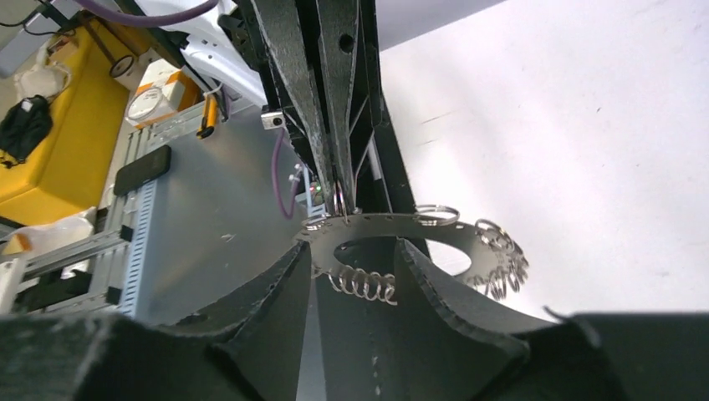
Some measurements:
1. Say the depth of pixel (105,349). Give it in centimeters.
3.2 centimeters
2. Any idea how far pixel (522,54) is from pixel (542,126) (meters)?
0.150 meters
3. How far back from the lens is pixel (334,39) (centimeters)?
18.0 centimeters
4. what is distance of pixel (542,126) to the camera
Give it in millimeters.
503 millimeters
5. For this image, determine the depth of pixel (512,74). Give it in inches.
22.1 inches
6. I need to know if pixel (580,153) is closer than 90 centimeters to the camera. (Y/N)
Y
